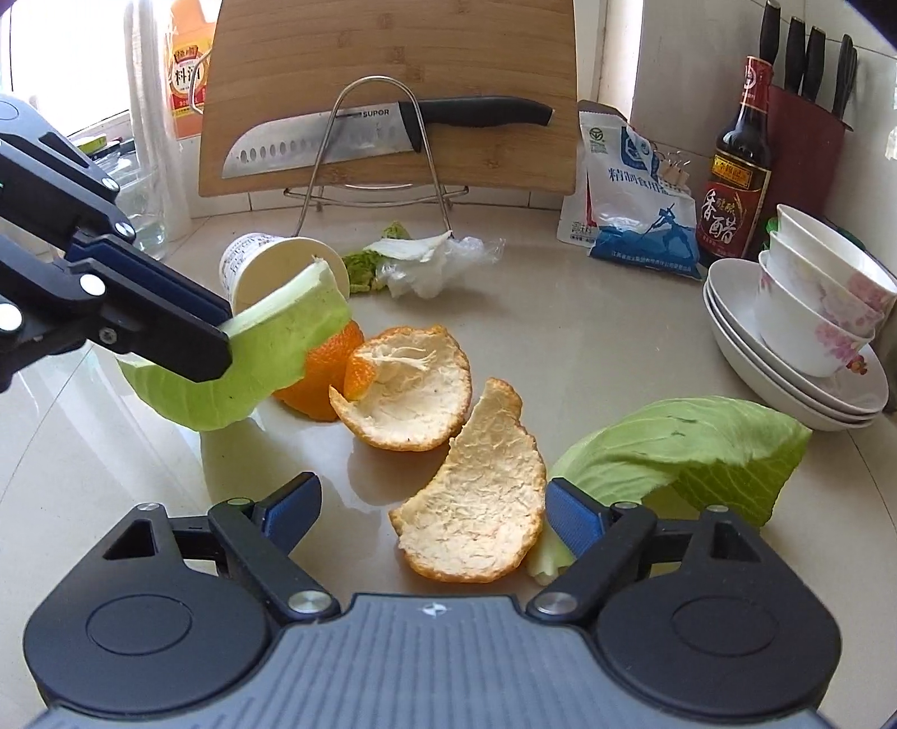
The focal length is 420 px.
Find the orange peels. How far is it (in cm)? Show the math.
Position in the image: (404, 387)
Opposite edges: (329, 393), (472, 385)
Size in pixels = sqrt((472 - 329)^2 + (393 - 385)^2) = 143 px
True size: about 6.8 cm
Depth = focal length * true size / size in pixels = 420 * 6.8 / 143 = 20.0 cm
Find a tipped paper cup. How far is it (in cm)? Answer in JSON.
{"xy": [269, 270], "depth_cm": 20.2}
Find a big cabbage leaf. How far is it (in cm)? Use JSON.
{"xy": [690, 449], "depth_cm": 11.9}
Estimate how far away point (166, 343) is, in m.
0.095
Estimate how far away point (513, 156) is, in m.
0.322
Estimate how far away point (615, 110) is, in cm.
31.5
